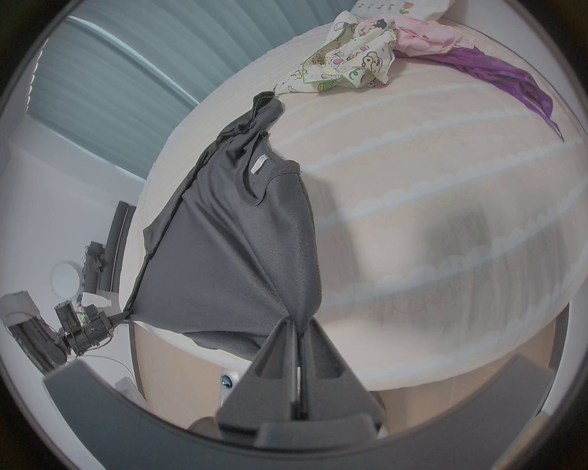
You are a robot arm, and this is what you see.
Query: Depth of the surface at [175, 257] from the viewer in centimetres?
Result: 27.3 cm
Query: In terms of distance to the camera, which is greater: the surface at [158, 229] or the surface at [233, 315]?
Result: The surface at [158, 229]
Query: How far does the surface at [173, 290] lie from the point of view of this shot in centimetres?
Result: 25.0 cm
Query: Between the surface at [360, 274] and the surface at [158, 229], what's the distance in centimetres?
Result: 48.2 cm
Query: Depth to the surface at [395, 353], please. [centimetres]
Result: 9.8 cm
